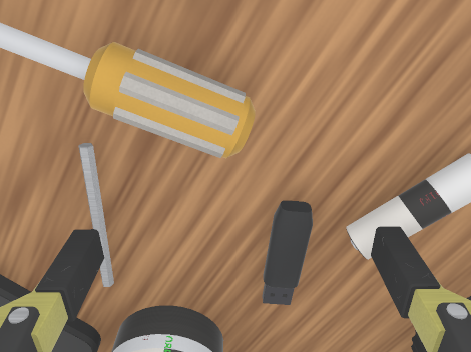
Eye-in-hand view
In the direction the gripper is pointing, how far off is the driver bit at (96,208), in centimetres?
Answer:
1.0 centimetres more.
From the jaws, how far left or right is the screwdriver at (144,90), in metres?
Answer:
0.025 metres left, more or less.
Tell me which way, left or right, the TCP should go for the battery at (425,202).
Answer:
It's right for the battery at (425,202).
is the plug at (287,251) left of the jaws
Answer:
No.
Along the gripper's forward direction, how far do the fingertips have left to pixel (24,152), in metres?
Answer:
Still 0.014 metres.
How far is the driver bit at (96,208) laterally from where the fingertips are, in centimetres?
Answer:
Close to 5.2 centimetres left.
